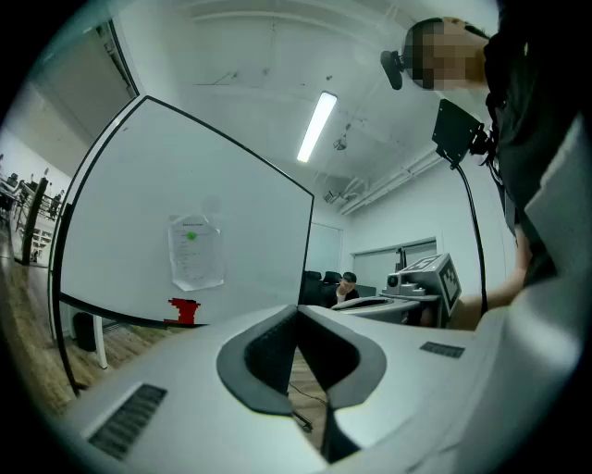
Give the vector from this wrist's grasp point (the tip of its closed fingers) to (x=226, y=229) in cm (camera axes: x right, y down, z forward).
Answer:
(-29.7, -8.1, 43.5)

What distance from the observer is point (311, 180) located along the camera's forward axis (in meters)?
3.218

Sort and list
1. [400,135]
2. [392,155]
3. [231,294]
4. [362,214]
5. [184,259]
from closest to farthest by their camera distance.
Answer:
[184,259]
[231,294]
[400,135]
[392,155]
[362,214]

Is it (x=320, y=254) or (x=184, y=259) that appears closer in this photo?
(x=184, y=259)

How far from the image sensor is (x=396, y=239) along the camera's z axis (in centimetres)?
220.9

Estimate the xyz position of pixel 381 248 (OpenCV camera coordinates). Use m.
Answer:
(1.629, 0.242, 2.406)

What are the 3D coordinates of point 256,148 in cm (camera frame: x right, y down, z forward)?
(-82.3, -184.3, 261.2)

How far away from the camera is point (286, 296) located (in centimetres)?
73.3

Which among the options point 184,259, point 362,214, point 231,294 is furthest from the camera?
point 362,214

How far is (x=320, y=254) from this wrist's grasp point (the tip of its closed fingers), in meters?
3.004

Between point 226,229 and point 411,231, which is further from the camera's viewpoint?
point 411,231

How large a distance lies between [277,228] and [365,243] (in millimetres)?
2761

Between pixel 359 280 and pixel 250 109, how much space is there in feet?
12.944

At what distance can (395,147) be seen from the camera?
1958 mm

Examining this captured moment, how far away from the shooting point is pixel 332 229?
3296 mm

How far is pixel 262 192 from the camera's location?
686 mm

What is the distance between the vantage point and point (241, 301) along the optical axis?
55.7 cm

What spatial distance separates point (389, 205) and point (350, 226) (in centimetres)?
116.7

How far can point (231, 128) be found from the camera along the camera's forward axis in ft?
7.055

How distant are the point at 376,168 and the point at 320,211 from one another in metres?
1.583

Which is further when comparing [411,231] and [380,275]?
[380,275]

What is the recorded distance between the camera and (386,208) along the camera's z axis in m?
2.559

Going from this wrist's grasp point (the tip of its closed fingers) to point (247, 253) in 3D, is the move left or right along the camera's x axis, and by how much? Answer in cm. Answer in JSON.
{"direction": "left", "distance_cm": 22.4}

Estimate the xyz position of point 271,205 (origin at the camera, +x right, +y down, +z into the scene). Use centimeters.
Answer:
(-12.8, -15.8, 72.1)

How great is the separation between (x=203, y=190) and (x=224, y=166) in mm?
154

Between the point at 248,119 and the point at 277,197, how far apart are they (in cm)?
237.2

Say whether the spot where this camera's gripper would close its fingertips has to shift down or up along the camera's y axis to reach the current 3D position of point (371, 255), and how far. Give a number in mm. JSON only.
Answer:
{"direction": "down", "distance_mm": 369}
